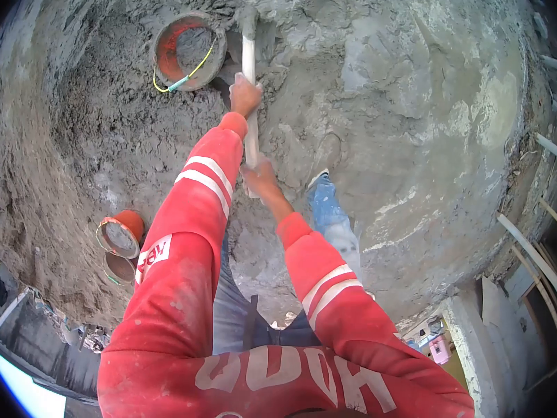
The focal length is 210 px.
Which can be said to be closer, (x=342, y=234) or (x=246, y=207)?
(x=342, y=234)

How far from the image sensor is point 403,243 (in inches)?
48.40

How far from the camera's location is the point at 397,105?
782 mm

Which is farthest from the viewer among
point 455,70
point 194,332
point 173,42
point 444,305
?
point 444,305

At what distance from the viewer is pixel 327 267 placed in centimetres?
34.9

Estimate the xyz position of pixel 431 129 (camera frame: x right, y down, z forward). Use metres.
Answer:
(0.788, -0.398, 0.836)

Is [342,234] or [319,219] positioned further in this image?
[319,219]

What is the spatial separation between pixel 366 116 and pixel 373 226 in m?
0.63

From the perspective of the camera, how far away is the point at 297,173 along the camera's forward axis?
0.94 metres

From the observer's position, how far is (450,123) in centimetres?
80.4

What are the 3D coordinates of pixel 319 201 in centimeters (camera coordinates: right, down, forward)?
(14.8, -2.8, 76.6)

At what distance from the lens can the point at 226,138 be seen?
0.34 metres

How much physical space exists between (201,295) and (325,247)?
226 mm

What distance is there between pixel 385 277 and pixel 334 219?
3.420 feet

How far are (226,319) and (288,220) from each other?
0.35m

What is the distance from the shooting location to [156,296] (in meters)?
0.18

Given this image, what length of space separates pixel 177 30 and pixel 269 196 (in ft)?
2.41

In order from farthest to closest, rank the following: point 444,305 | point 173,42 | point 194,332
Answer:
1. point 444,305
2. point 173,42
3. point 194,332

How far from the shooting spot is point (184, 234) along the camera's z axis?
24.0cm

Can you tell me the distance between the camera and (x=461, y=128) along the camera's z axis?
814 mm

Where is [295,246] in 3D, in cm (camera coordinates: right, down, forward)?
(3.0, 6.7, 37.9)

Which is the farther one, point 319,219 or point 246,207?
point 246,207

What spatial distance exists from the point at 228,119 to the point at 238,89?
0.12 m
